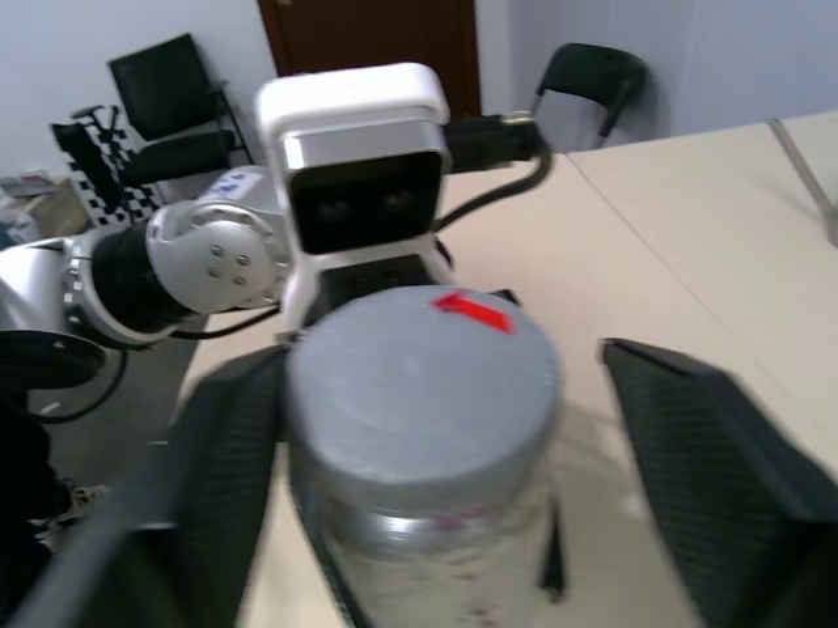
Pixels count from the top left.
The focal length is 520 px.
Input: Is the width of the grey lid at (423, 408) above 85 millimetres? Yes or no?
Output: No.
